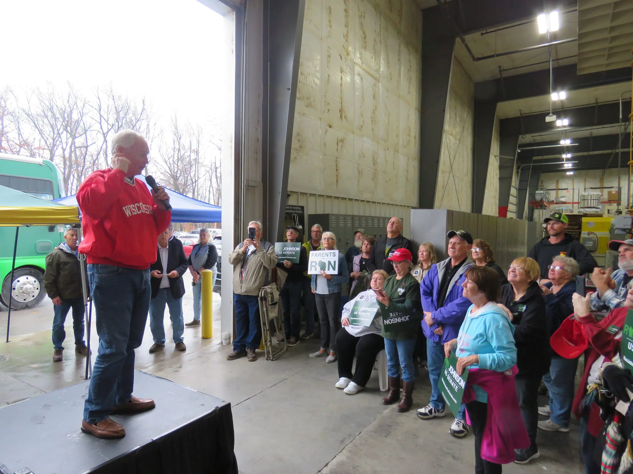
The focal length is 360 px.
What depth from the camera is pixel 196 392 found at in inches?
98.4

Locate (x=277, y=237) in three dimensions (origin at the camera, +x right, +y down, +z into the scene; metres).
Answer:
(-0.62, 0.01, 5.66)

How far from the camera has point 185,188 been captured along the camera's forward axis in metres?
18.8

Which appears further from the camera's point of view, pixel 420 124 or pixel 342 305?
pixel 420 124

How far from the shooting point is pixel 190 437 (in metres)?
2.09

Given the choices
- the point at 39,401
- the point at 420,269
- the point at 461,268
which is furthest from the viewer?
the point at 420,269

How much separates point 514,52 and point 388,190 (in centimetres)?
720

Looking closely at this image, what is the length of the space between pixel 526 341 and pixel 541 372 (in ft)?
0.97

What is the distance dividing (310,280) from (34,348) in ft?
13.6

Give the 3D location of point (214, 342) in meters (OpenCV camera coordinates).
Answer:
(-1.58, 1.63, 5.59)

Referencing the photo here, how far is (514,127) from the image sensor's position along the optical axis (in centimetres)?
1883

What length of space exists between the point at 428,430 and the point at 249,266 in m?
2.85

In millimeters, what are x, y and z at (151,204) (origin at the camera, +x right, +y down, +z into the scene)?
(-990, -198, 2162)

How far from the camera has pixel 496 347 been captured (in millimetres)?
1968

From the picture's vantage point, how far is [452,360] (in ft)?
6.87

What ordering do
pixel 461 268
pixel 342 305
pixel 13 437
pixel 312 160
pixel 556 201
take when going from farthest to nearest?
pixel 556 201 → pixel 312 160 → pixel 342 305 → pixel 461 268 → pixel 13 437

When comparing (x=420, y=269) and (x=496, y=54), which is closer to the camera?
(x=420, y=269)

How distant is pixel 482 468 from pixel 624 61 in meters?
9.80

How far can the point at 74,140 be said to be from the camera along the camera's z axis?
13312 millimetres

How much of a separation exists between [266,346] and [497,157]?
728 inches

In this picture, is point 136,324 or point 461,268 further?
point 461,268

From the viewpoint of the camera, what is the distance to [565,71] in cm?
1299

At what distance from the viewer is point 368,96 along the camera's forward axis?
27.3ft
